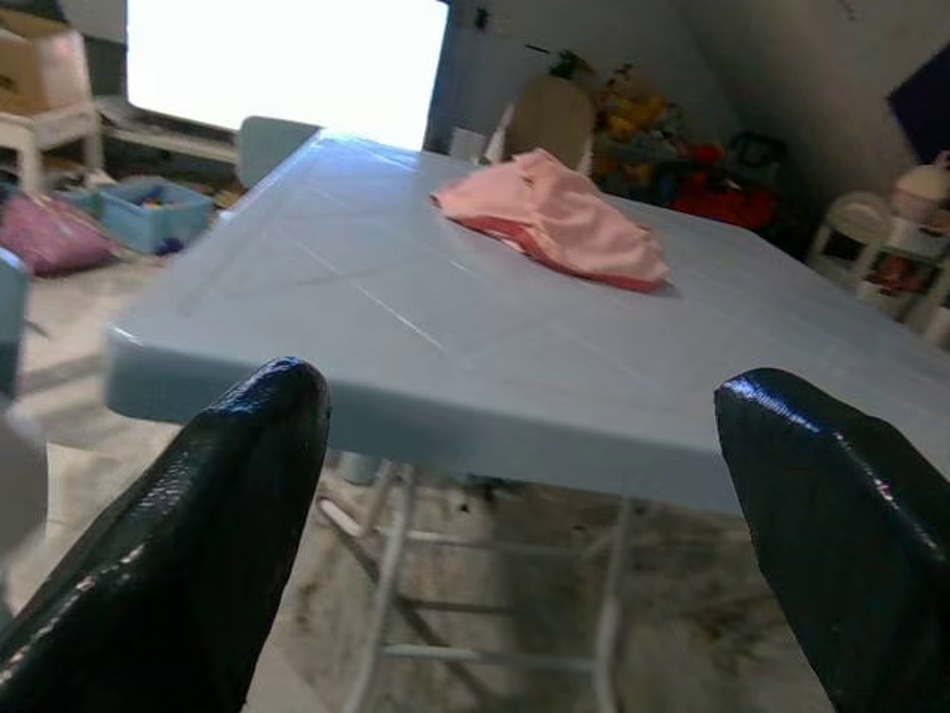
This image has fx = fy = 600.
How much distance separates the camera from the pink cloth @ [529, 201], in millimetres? about 541 mm
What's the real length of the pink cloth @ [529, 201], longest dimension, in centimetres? about 20.8 cm
